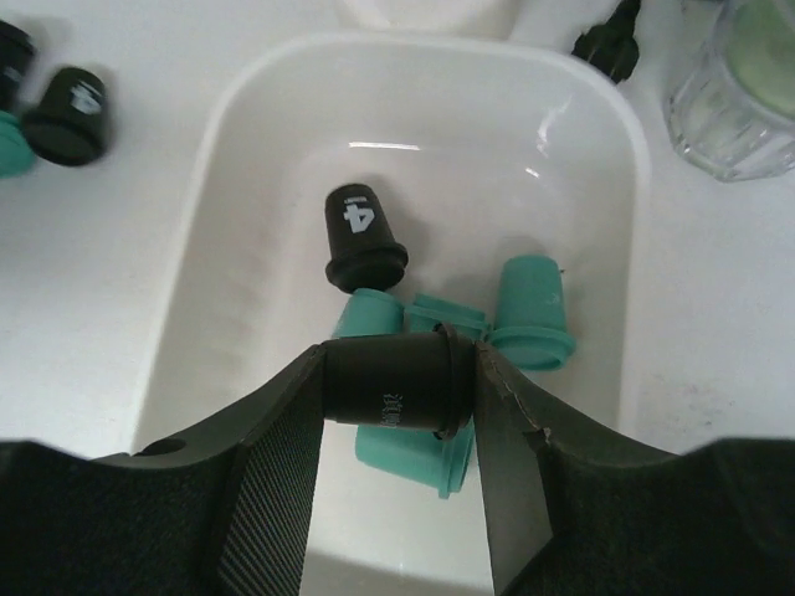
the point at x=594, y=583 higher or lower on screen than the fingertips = lower
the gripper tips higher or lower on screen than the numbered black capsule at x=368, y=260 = lower
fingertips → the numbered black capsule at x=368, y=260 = 69 mm
